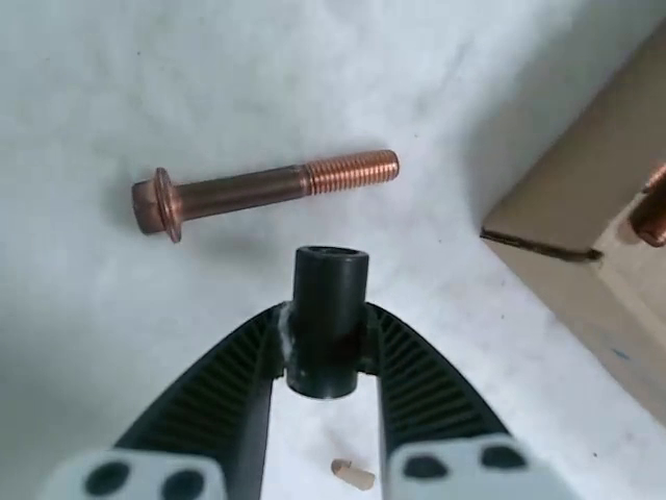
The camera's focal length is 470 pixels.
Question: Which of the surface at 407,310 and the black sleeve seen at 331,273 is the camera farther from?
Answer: the surface at 407,310

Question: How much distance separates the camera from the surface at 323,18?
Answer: 14.3 centimeters

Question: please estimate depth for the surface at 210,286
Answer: 14.5 centimeters

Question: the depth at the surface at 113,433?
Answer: 14.5 centimeters

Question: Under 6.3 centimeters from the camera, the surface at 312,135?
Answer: no

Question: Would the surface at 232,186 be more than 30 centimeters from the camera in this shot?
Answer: no

